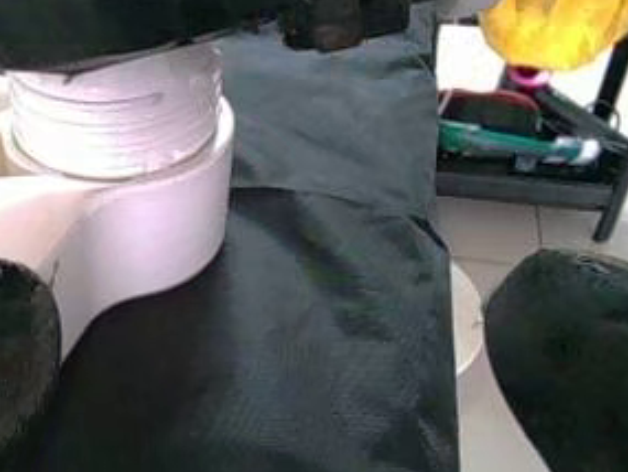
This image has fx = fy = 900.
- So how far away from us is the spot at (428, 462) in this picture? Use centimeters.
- 22.8 cm
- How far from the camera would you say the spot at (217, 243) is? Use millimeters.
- 267 mm
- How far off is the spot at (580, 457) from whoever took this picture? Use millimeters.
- 86 mm
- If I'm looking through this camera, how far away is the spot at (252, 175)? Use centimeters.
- 31.2 cm
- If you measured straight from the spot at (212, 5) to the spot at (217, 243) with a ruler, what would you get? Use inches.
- 4.5 in
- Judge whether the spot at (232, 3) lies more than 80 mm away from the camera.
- Yes
